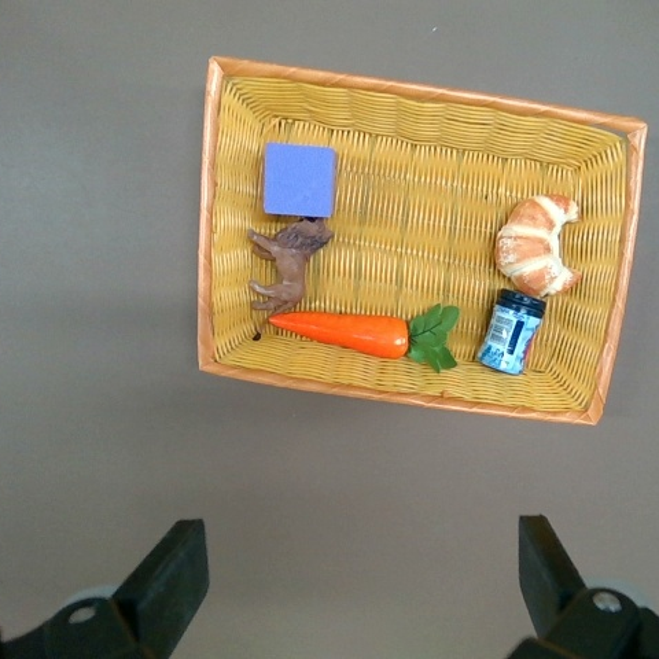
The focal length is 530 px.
**Lateral offset direction of the croissant-like toy at (526, 253) relative to the TCP: left or right?**
Right

**wrist view, fingers at the cube at (301, 172), up or down?**
Up

**To center the tray at (438, 164) on the gripper's axis, what sideways and vertical motion is required, in centimetres?**
Right 5.3 cm and up 18.3 cm

